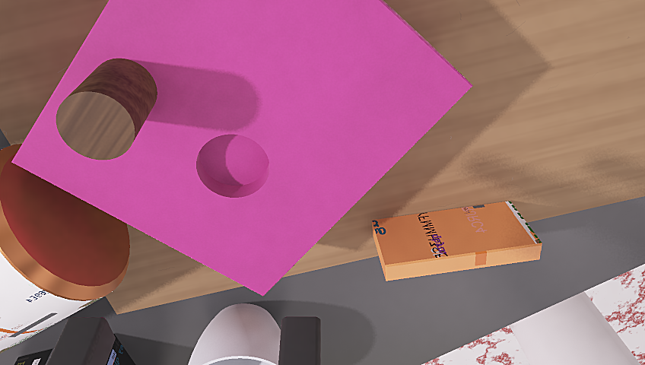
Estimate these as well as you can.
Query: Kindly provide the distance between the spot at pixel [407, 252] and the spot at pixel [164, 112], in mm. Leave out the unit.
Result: 133
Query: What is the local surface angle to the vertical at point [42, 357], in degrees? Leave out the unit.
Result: 0
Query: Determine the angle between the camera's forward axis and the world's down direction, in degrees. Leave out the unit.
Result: 31
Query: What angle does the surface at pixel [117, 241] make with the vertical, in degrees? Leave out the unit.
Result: 0
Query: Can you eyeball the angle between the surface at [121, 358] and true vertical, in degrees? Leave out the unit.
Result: 0
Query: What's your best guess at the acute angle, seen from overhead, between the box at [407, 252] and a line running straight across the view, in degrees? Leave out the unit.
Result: 6
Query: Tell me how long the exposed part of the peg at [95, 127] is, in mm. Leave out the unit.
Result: 32
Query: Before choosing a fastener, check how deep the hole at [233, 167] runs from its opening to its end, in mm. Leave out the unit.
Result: 9
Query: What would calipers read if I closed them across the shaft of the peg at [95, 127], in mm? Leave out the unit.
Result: 22
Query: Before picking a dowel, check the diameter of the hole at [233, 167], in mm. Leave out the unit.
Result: 28
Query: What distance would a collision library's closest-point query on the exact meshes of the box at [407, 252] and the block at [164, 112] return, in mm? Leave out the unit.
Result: 40
